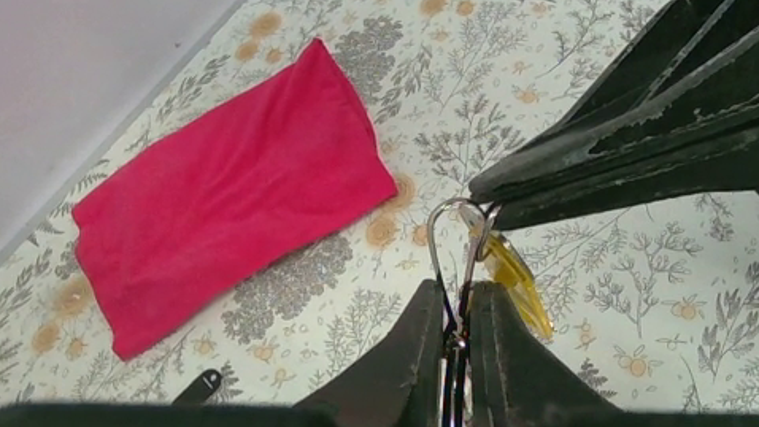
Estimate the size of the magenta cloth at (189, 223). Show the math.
True size: about 29.6 cm
Edges: (92, 286), (364, 111)
Size in pixels = sqrt((364 - 92)^2 + (286 - 111)^2) = 323 px
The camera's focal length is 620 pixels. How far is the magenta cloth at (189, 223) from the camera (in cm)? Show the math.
Distance = focal length * true size / size in pixels = 620 * 29.6 / 323 = 56.8 cm
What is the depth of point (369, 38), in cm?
67.2
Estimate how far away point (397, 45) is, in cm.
65.9
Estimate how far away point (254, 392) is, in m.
0.502
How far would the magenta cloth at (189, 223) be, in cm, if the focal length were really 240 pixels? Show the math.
Distance = focal length * true size / size in pixels = 240 * 29.6 / 323 = 22.0 cm
